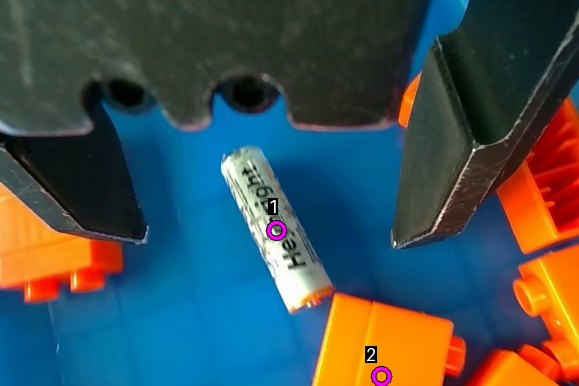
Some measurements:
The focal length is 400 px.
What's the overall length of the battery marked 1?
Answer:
2.0 in
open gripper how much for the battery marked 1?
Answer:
0.5 in
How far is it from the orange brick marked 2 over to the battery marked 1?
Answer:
1.8 in
